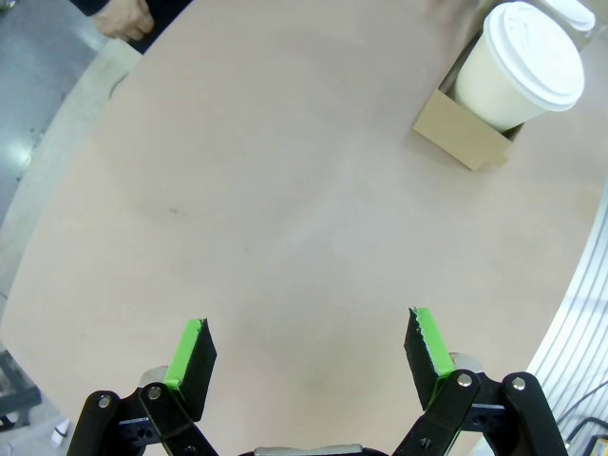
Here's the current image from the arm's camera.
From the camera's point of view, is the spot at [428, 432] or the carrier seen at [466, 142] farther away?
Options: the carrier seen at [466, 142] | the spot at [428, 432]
the carrier seen at [466, 142]
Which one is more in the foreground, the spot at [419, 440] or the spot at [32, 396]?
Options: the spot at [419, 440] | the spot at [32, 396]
the spot at [419, 440]
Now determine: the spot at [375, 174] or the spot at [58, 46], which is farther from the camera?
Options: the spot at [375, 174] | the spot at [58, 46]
the spot at [58, 46]
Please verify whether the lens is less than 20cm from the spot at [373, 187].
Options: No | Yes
No
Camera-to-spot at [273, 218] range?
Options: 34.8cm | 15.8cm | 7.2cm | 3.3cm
34.8cm
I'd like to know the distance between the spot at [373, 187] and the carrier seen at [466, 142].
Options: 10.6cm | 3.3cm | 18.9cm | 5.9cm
10.6cm
